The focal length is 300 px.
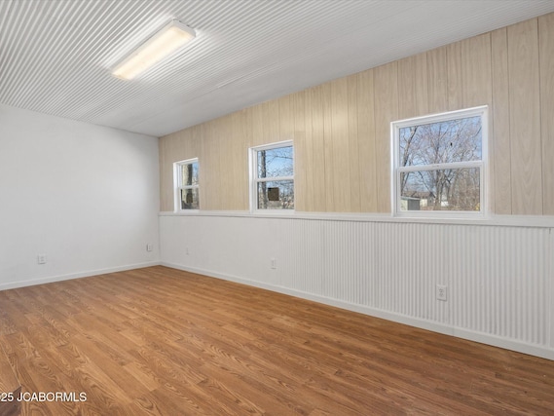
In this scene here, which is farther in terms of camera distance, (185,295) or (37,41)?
(185,295)

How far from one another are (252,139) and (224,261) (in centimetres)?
206

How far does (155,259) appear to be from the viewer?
6.46 meters

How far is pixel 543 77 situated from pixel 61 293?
19.7ft

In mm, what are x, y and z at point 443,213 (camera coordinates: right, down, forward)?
(1623, 57, 2834)

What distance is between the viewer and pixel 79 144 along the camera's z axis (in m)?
5.39

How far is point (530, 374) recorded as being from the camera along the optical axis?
2.02m

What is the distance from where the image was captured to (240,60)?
10.1 feet

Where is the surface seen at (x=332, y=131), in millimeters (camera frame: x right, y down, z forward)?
(670, -921, 3545)

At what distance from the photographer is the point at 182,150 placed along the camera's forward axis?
593cm

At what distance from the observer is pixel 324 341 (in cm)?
263

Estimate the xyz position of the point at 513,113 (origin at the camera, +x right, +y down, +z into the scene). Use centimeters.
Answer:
(194, -77, 236)

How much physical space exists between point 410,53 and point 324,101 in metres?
1.08

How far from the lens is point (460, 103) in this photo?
2.62m

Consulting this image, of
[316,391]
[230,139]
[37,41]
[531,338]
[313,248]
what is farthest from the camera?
[230,139]

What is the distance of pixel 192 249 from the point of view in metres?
5.71

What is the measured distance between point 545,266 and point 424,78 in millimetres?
1922

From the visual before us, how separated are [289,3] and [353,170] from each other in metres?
1.76

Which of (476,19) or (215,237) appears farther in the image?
(215,237)

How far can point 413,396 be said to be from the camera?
185 centimetres

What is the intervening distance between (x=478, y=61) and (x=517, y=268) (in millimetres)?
1783

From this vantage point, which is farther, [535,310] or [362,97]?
[362,97]

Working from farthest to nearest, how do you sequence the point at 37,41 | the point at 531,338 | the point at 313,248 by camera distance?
the point at 313,248, the point at 37,41, the point at 531,338
